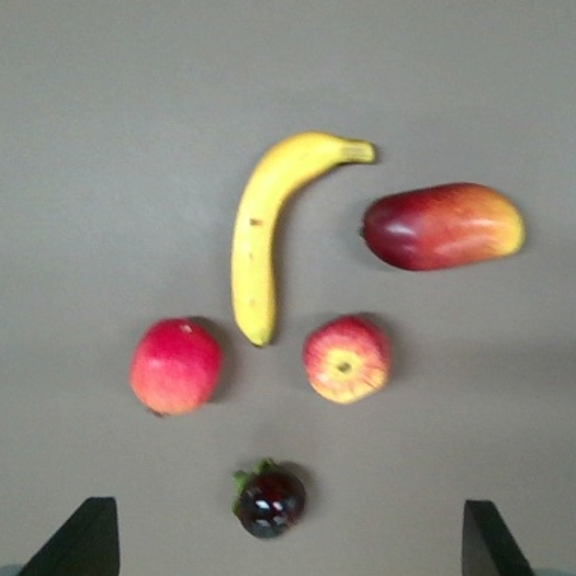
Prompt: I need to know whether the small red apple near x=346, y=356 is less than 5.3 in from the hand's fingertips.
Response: No

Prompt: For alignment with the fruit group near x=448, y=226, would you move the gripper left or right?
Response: Right!

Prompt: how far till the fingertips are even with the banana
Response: Still 12.5 in.

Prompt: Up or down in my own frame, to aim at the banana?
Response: In the picture, up.

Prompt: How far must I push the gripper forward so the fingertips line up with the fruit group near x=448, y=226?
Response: Approx. 11.2 in.

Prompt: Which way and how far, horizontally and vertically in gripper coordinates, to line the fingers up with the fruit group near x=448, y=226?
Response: The gripper should go 4.0 in to the right and 3.9 in up.

